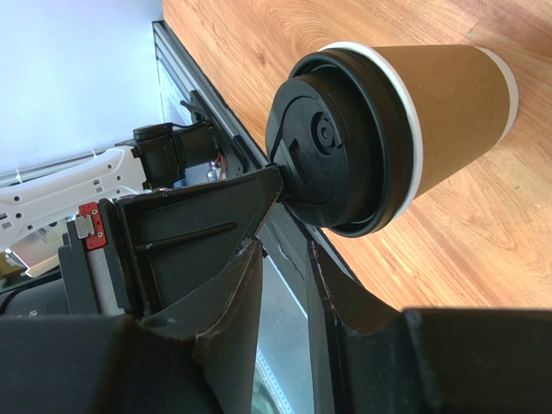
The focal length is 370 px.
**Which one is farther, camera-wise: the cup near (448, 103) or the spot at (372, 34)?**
The spot at (372, 34).

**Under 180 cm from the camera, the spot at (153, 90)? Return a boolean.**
True

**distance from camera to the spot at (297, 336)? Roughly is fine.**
58 cm.

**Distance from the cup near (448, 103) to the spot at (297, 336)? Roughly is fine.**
49 cm.

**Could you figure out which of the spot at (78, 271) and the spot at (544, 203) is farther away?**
The spot at (544, 203).

